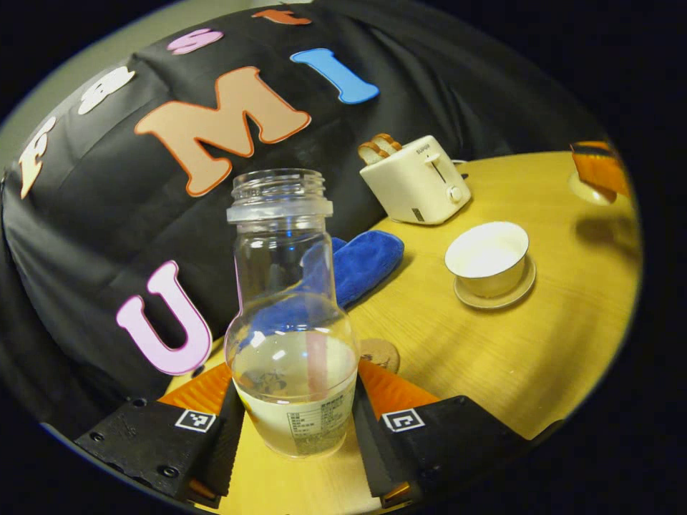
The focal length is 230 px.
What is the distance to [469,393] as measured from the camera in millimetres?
126

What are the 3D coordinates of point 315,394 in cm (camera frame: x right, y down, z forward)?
(-0.8, 6.0, 7.4)

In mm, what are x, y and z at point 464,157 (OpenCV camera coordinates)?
(481, -424, 715)

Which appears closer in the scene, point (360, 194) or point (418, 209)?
point (418, 209)

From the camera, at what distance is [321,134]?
1.742 feet

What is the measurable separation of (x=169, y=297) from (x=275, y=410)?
1.891 ft

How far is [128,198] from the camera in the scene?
14.81 inches

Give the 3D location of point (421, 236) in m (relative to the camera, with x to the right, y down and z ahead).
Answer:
(0.163, -0.049, 0.455)

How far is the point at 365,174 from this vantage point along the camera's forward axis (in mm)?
541

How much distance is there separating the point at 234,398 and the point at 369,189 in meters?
0.625

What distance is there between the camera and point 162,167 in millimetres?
388

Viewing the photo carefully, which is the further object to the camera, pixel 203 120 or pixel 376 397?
pixel 203 120

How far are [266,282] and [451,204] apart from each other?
1.362 feet

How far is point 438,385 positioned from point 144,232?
67.8 cm

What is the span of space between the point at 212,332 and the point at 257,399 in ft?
2.019

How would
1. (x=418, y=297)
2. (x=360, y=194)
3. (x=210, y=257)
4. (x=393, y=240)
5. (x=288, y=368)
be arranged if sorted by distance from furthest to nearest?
(x=360, y=194), (x=210, y=257), (x=393, y=240), (x=418, y=297), (x=288, y=368)

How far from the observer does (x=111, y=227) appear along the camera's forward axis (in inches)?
14.84

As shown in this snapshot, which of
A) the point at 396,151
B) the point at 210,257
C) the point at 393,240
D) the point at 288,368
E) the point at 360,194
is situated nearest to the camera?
the point at 288,368

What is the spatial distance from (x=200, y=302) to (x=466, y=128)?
1.174 meters

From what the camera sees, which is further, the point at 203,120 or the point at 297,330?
the point at 203,120

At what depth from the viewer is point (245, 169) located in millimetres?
473

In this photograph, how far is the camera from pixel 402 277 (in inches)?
14.07

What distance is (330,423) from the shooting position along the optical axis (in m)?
0.082
